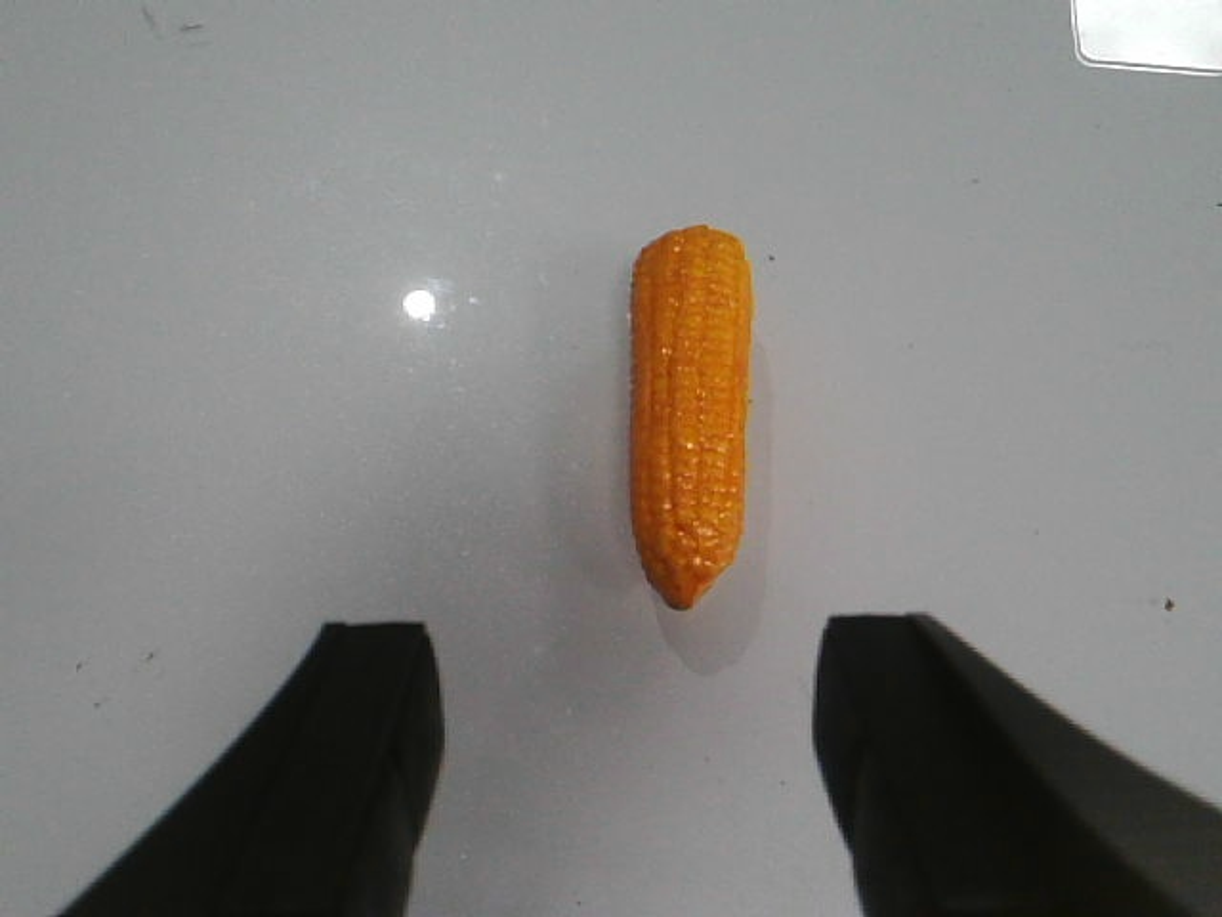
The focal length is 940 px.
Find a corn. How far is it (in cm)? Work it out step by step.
Location: (694, 272)
Endpoints: (688, 606), (693, 228)
Size in the image = √((693 - 688)² + (606 - 228)²) = 378 px
Physical size ≈ 13.0 cm
Depth = focal length · physical size / size in the image = 940 · 13.0 / 378 = 32.3 cm
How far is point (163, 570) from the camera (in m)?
0.326
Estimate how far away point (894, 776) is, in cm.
8.9
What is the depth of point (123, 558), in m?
0.327
